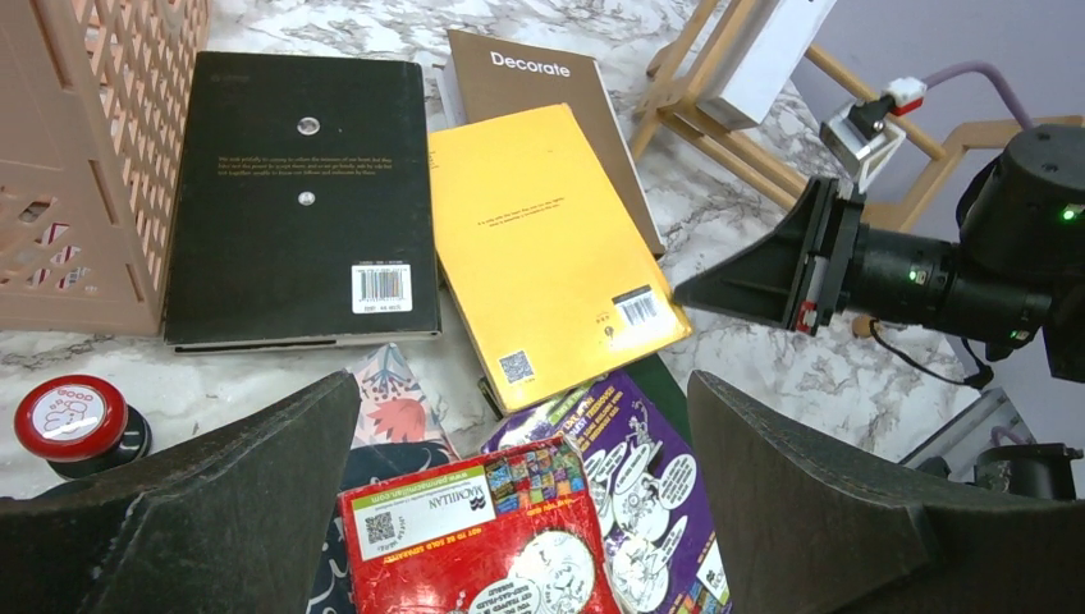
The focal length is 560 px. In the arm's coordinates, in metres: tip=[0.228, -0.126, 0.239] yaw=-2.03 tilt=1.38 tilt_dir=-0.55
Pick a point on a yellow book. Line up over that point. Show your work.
Yellow book: pixel (552, 269)
Going straight down, the gripper lands at: (393, 484)
Gap right in the picture ≈ 0.092 m
Gap up in the picture ≈ 0.155 m
Picture right, in the arm's axes = (cos(yaw), sin(yaw)) = (cos(-2.03), sin(-2.03)) = (-0.443, -0.896)
Picture up, in the arm's axes = (-sin(yaw), cos(yaw)) = (0.896, -0.443)
Move = gap right × picture right + gap up × picture up = 0.092 × (-0.443, -0.896) + 0.155 × (0.896, -0.443) = (0.098, -0.151) m
Goal = tip + move = (0.228, -0.126) + (0.098, -0.151) = (0.326, -0.277) m
Length of the move = √(0.098² + (-0.151)²) = 0.180 m
Already lined up (within 0.02 m)? 0.180 ≥ 0.02, so no
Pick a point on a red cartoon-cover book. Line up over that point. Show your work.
Red cartoon-cover book: pixel (472, 534)
Going straight down, the gripper lands at: (393, 484)
Gap right in the picture ≈ 0.043 m
Gap up in the picture ≈ -0.021 m
Picture right, in the arm's axes = (cos(yaw), sin(yaw)) = (cos(-2.03), sin(-2.03)) = (-0.443, -0.896)
Picture up, in the arm's axes = (-sin(yaw), cos(yaw)) = (0.896, -0.443)
Move = gap right × picture right + gap up × picture up = 0.043 × (-0.443, -0.896) + (-0.021) × (0.896, -0.443) = (-0.038, -0.029) m
Goal = tip + move = (0.228, -0.126) + (-0.038, -0.029) = (0.190, -0.155) m
Length of the move = √((-0.038)² + (-0.029)²) = 0.048 m
Already lined up (within 0.02 m)? 0.048 ≥ 0.02, so no
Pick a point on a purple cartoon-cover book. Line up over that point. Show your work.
Purple cartoon-cover book: pixel (645, 480)
Going straight down, the gripper lands at: (393, 484)
Gap right in the picture ≈ 0.178 m
Gap up in the picture ≈ 0.023 m
Picture right, in the arm's axes = (cos(yaw), sin(yaw)) = (cos(-2.03), sin(-2.03)) = (-0.443, -0.896)
Picture up, in the arm's axes = (-sin(yaw), cos(yaw)) = (0.896, -0.443)
Move = gap right × picture right + gap up × picture up = 0.178 × (-0.443, -0.896) + 0.023 × (0.896, -0.443) = (-0.058, -0.170) m
Goal = tip + move = (0.228, -0.126) + (-0.058, -0.170) = (0.170, -0.296) m
Length of the move = √((-0.058)² + (-0.170)²) = 0.180 m
Already lined up (within 0.02 m)? 0.180 ≥ 0.02, so no
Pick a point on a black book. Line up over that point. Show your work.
Black book: pixel (303, 259)
Going straight down, the gripper lands at: (393, 484)
Gap right in the picture ≈ -0.063 m
Gap up in the picture ≈ 0.133 m
Picture right, in the arm's axes = (cos(yaw), sin(yaw)) = (cos(-2.03), sin(-2.03)) = (-0.443, -0.896)
Picture up, in the arm's axes = (-sin(yaw), cos(yaw)) = (0.896, -0.443)
Move = gap right × picture right + gap up × picture up = -0.063 × (-0.443, -0.896) + 0.133 × (0.896, -0.443) = (0.147, -0.002) m
Goal = tip + move = (0.228, -0.126) + (0.147, -0.002) = (0.375, -0.128) m
Length of the move = √(0.147² + (-0.002)²) = 0.147 m
Already lined up (within 0.02 m)? 0.147 ≥ 0.02, so no
